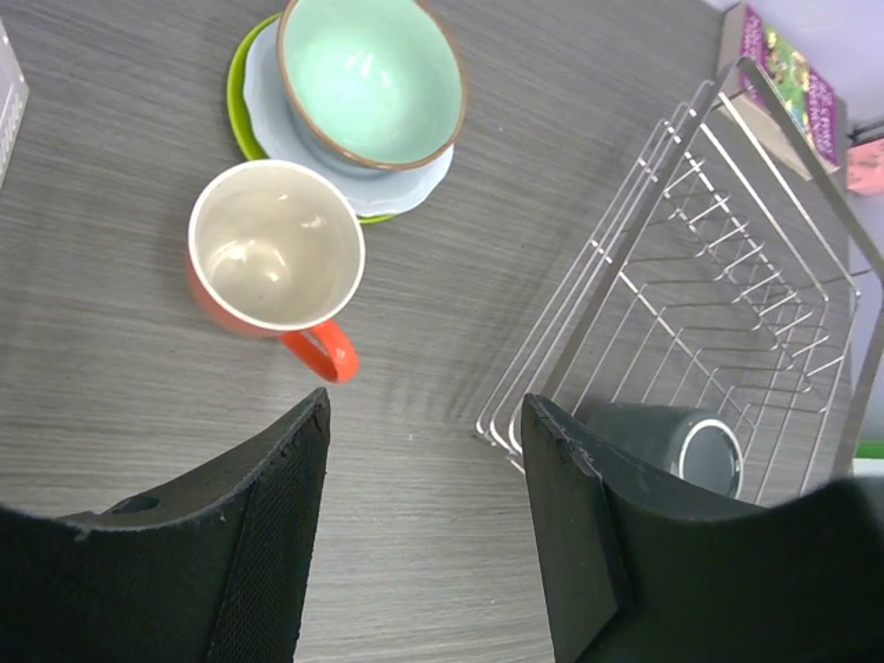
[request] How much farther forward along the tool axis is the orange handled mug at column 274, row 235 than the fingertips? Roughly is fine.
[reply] 7 inches
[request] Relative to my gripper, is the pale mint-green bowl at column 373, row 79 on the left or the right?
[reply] Left
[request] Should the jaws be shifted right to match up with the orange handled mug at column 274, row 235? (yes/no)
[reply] No
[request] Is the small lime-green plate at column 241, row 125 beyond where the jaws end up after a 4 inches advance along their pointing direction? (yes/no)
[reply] Yes
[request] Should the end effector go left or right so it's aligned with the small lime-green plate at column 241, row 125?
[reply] Left
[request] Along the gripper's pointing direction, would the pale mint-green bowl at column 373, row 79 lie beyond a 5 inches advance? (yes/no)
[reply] Yes
